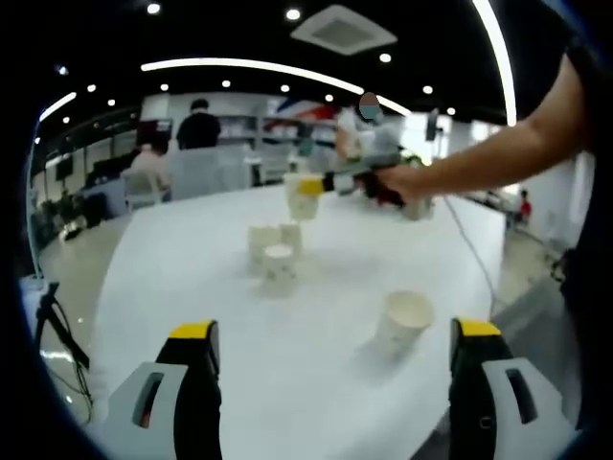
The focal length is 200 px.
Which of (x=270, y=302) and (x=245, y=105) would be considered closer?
(x=270, y=302)

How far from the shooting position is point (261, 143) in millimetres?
4823

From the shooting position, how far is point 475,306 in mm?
348

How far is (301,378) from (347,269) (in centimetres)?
27.6

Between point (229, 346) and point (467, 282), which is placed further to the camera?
point (467, 282)

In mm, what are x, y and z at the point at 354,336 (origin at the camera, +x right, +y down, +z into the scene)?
(43, 156, 287)

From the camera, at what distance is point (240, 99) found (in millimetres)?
4075

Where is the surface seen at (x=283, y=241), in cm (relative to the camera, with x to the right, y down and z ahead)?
(-9.9, 1.4, 46.4)

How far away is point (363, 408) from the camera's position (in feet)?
0.582

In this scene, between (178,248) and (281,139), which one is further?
(281,139)

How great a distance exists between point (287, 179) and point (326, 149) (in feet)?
20.612

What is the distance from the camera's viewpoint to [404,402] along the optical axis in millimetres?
180

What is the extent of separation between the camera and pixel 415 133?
5301mm

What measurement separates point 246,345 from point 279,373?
6.5cm

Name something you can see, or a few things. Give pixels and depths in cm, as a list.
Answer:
- paper cups (276,251): 34.4 cm
- table (287,355): 24.6 cm

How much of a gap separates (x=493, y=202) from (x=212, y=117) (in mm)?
3950

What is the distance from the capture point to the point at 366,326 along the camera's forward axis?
309mm

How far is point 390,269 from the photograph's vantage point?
47.0 cm
